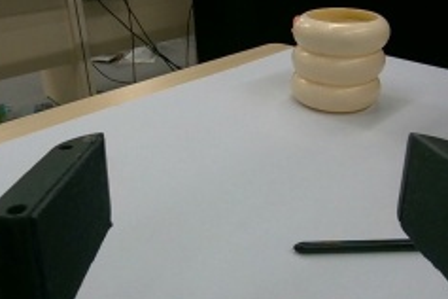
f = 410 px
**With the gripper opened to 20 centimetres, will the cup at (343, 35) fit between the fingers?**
yep

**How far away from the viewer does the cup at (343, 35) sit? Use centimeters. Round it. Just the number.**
41

